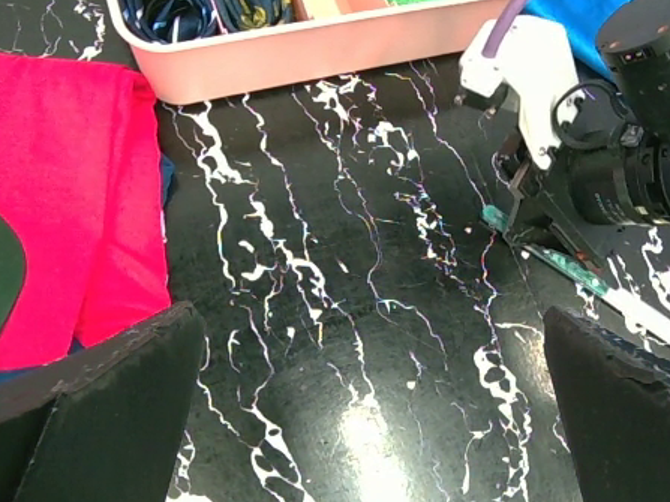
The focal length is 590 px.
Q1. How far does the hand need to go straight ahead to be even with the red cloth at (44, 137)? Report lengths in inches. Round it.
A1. About 8 in

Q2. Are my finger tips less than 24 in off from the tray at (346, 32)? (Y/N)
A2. Y

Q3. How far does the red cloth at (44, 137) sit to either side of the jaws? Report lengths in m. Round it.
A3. 0.21 m to the left

